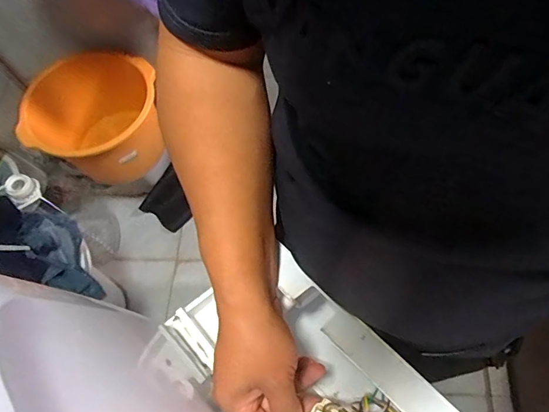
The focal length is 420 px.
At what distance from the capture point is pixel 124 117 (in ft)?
4.359

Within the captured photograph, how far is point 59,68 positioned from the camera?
3.572 ft

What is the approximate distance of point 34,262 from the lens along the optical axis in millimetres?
837

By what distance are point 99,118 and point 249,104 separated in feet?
3.350

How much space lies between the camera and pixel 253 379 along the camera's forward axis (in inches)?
13.15

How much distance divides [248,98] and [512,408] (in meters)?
1.176

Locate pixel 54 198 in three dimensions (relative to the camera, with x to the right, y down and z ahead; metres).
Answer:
(-0.605, -0.019, 1.235)

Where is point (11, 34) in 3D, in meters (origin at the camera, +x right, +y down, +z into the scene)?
(-0.621, -0.406, 1.085)

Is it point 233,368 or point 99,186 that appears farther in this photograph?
point 99,186

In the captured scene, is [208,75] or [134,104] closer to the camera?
[208,75]

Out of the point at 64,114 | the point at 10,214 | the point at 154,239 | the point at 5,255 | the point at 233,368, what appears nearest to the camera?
the point at 233,368

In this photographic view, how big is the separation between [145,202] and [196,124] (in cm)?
113.8

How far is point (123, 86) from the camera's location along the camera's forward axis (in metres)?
1.280

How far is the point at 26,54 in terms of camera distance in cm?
114.1

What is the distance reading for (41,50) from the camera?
1.171m

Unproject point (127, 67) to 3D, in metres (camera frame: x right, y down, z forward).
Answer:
(-0.413, -0.391, 1.265)

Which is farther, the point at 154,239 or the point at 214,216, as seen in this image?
the point at 154,239

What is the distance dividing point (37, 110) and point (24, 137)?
72mm

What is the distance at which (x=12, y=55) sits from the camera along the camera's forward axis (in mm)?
1114

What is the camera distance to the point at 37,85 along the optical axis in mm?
1060

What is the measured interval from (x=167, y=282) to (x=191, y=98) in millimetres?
1068

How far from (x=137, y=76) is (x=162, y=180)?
12.90 inches

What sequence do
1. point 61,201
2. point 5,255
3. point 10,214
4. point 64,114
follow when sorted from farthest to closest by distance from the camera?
point 61,201 > point 64,114 > point 10,214 > point 5,255
